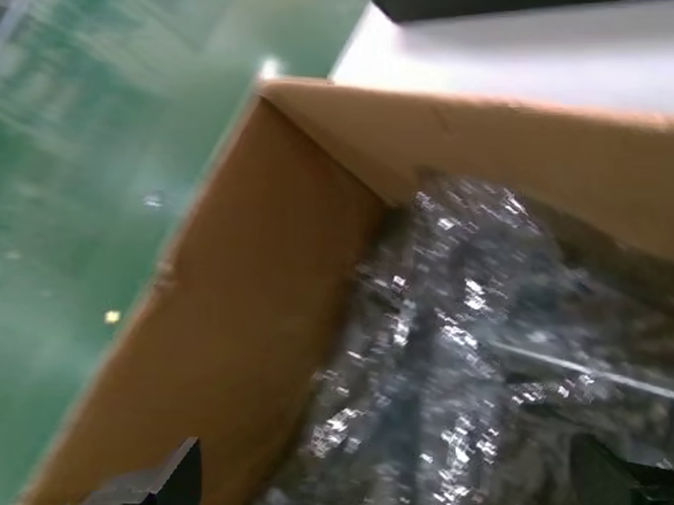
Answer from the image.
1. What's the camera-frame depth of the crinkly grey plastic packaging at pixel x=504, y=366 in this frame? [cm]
25.3 centimetres
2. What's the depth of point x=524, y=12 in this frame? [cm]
39.4 centimetres
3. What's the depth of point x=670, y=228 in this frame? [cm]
18.5 centimetres
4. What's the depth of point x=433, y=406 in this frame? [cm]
26.9 centimetres
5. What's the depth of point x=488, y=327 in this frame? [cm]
26.0 centimetres
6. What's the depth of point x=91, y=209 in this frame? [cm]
256.4 centimetres
